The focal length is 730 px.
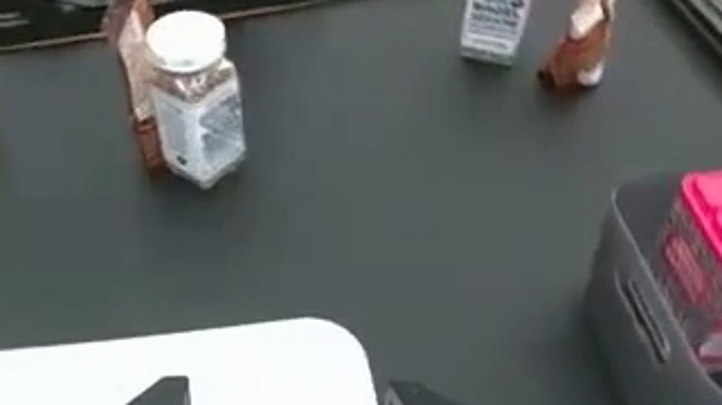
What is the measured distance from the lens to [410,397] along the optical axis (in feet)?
0.326

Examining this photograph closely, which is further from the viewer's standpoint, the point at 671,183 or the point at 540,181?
the point at 540,181

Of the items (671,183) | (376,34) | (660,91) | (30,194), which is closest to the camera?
(671,183)

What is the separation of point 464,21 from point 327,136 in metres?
0.177

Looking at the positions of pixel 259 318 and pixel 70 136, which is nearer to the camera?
pixel 259 318

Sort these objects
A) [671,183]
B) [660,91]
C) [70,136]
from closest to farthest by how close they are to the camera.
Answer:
[671,183] → [70,136] → [660,91]

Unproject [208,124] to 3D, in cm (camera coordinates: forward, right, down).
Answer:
(45.6, -9.7, -4.9)

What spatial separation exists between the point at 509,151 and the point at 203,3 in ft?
0.946

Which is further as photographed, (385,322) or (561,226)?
(561,226)

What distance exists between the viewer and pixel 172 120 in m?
0.455

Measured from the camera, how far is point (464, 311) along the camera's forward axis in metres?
0.435

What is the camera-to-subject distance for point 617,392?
1.328ft

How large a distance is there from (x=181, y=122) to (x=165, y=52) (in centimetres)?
4.6

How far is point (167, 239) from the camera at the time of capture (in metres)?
0.460

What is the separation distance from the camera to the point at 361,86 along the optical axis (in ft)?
1.886

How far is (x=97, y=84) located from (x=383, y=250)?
27.6 centimetres

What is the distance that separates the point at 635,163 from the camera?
528mm

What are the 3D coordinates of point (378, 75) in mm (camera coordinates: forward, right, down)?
(584, 10, -96)

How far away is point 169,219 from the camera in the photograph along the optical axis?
0.473 metres

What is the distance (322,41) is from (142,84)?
0.203 m

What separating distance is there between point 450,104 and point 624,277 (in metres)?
0.222

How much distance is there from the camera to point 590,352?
421 mm

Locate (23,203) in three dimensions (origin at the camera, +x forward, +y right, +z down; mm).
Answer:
(475, -233, -1)
